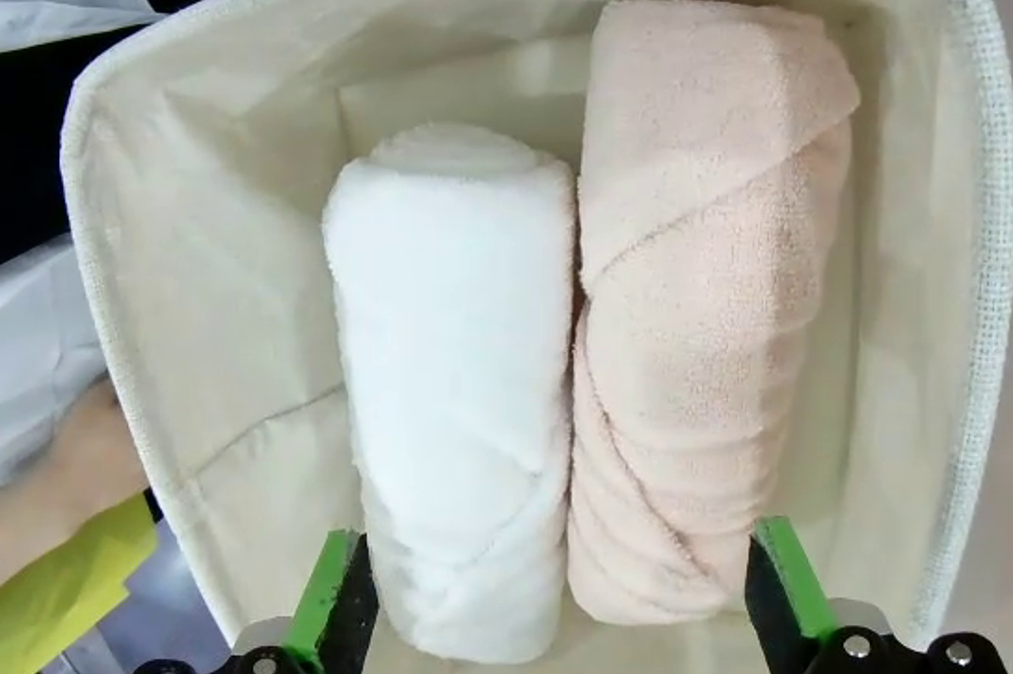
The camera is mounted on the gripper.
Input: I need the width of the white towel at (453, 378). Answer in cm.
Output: 6.9 cm
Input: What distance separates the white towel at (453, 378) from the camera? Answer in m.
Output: 0.197 m
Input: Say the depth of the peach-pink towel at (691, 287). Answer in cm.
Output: 17.8 cm
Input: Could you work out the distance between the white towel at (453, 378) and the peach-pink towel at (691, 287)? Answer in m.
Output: 0.073 m
